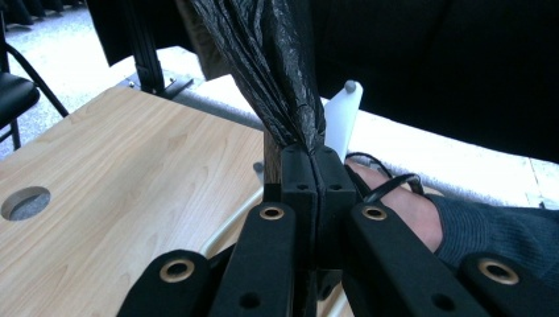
Query: I wonder if the point at (256, 197) is further away from the camera than the point at (103, 21).
Result: No.
Query: Distance of the point at (462, 35) from the lens? Answer in mm. Just the number.
Result: 931
Query: What is the depth value of the point at (289, 45)? Answer in mm. Just the number.
Result: 114
